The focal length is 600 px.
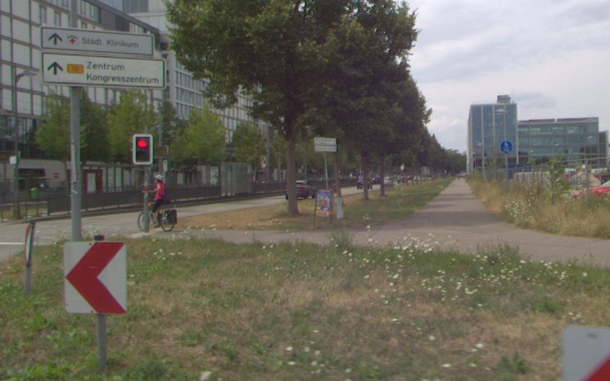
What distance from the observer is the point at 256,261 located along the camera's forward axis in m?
12.2

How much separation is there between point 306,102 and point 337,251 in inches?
428

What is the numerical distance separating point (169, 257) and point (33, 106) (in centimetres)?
8164

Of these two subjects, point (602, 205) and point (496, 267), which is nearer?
point (496, 267)

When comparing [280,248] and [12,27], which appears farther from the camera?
[12,27]

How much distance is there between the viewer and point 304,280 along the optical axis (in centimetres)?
944

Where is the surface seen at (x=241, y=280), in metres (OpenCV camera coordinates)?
(-0.91, 1.29, 9.41)

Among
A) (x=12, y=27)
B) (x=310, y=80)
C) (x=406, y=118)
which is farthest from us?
(x=12, y=27)

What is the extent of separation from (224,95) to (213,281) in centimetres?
1736

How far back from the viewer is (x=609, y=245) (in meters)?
12.2

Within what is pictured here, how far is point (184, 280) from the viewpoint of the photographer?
9.84 meters

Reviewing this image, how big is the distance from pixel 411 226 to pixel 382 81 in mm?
7506

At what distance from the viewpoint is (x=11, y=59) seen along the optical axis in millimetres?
82368

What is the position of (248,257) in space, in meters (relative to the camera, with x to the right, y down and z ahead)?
(-1.10, 1.33, 12.84)

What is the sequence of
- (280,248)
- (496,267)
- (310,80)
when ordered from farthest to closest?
(310,80) → (280,248) → (496,267)

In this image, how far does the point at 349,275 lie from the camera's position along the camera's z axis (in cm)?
972

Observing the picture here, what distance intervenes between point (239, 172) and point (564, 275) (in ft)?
151

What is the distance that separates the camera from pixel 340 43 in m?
21.8

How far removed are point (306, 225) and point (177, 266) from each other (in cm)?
933

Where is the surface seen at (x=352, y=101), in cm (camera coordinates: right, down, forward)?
(174, -309, 2172)

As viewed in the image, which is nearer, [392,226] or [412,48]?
[392,226]

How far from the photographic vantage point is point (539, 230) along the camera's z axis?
15.4 meters

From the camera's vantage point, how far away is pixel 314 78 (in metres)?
22.6
